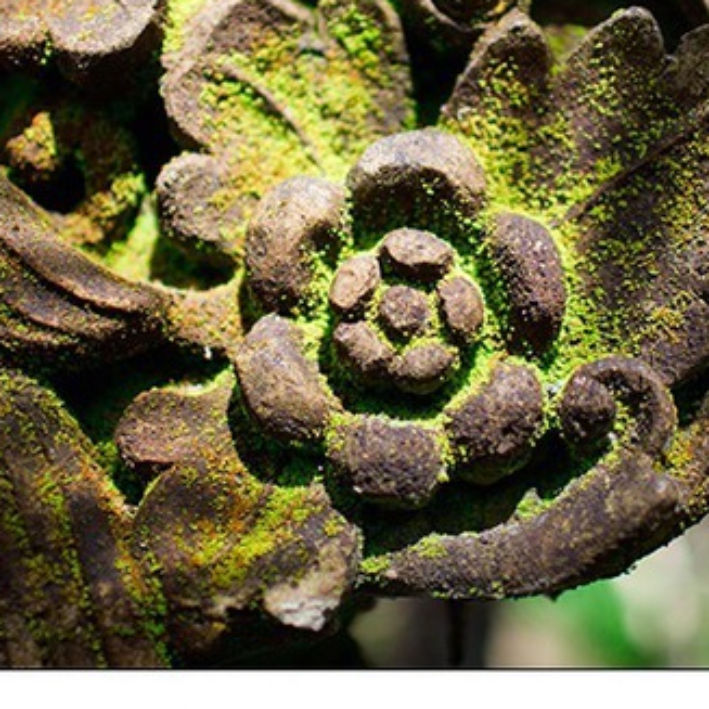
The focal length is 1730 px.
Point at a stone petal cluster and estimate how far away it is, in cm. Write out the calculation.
Pixel: (400, 321)
Edges: (374, 144), (426, 499)
Span in the image = sqrt((426 - 374)**2 + (499 - 144)**2) = 359 px
Actual span ~ 11.9 cm
Depth = focal length * actual span / span in the image = 1730 * 11.9 / 359 = 57.3 cm
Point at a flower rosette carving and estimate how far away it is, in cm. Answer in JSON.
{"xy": [491, 246], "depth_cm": 58.1}
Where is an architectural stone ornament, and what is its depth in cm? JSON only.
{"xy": [178, 207], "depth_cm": 59.3}
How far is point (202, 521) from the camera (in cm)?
56.8
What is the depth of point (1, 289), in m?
0.572
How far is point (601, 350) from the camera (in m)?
0.582
